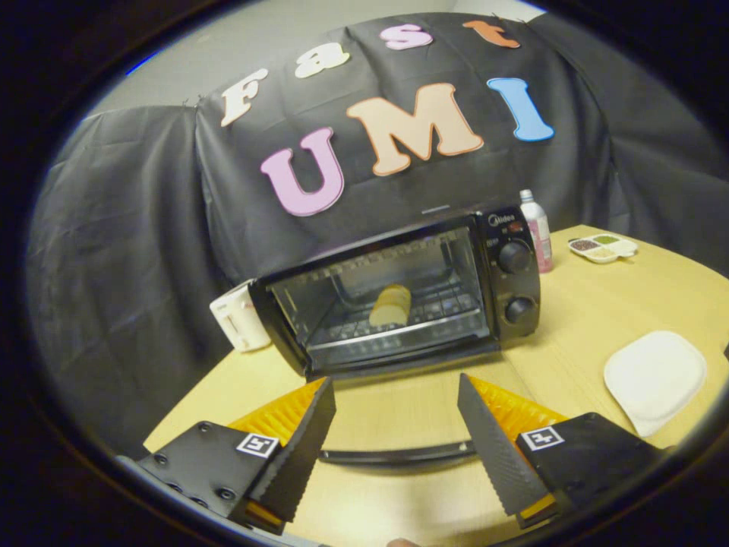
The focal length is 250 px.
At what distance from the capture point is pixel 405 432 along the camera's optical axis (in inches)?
8.48

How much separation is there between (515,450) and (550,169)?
2.825 feet

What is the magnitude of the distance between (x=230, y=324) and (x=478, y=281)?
22.24 inches

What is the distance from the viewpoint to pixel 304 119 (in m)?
0.682

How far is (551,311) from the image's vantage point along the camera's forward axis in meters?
0.309

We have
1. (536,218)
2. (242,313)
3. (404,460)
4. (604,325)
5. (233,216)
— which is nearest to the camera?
(404,460)

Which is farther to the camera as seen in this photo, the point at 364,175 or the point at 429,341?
the point at 364,175

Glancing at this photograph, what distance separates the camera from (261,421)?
8.6 cm

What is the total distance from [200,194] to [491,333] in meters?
1.146

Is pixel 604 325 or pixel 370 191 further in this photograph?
pixel 370 191

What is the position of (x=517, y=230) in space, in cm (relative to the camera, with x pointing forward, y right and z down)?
(21.7, 15.5, -5.3)

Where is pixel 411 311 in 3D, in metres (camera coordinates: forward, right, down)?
(0.332, 0.063, 0.059)

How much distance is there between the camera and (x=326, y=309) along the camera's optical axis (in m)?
0.420

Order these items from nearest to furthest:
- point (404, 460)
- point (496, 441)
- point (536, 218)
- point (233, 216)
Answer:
point (496, 441)
point (404, 460)
point (536, 218)
point (233, 216)

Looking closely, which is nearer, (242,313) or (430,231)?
(430,231)

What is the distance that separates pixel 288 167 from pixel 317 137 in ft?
0.505

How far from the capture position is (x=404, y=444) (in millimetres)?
199

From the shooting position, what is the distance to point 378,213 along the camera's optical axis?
74.4 centimetres

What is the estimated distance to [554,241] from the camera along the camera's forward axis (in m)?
0.560

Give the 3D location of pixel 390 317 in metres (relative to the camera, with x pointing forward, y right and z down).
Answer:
(0.312, 0.033, 0.064)

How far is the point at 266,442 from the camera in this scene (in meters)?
0.064

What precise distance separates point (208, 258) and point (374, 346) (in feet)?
2.870

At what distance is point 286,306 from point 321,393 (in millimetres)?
216
